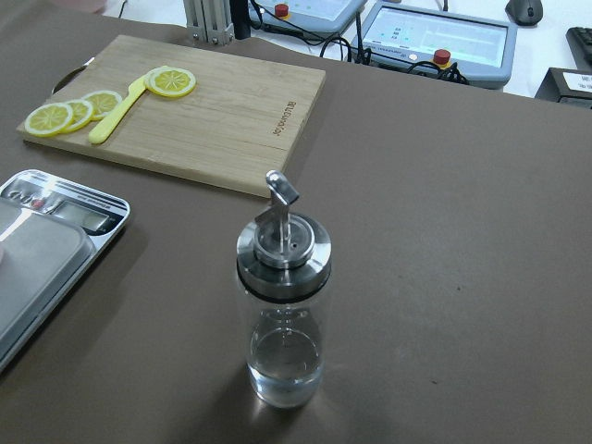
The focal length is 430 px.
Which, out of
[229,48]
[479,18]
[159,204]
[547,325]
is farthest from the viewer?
[479,18]

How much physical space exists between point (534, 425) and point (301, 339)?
0.683 feet

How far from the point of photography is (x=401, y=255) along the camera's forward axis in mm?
421

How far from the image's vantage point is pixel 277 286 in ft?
0.70

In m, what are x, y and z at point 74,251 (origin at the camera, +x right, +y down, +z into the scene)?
(-0.197, 0.027, 0.378)

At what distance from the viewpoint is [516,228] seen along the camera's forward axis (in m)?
0.45

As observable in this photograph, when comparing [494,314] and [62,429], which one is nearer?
[62,429]

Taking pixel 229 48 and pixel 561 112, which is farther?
pixel 229 48

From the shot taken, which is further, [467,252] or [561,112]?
[561,112]

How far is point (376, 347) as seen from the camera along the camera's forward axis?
1.185 ft

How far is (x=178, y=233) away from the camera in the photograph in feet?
1.43

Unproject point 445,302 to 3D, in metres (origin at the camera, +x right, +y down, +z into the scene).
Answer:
(0.135, 0.075, 0.389)

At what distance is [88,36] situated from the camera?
680mm

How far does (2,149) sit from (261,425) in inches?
17.66

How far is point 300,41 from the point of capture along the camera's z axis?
860mm

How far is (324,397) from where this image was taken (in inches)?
13.20

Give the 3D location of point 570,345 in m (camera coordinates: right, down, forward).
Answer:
(0.234, 0.107, 0.365)

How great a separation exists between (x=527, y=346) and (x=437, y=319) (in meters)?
0.08

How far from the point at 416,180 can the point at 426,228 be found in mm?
68

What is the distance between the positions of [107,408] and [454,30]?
0.87m

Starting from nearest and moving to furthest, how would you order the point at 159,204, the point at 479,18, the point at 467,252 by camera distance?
the point at 467,252
the point at 159,204
the point at 479,18

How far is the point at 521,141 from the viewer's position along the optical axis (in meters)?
0.53

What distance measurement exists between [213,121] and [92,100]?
0.16 m
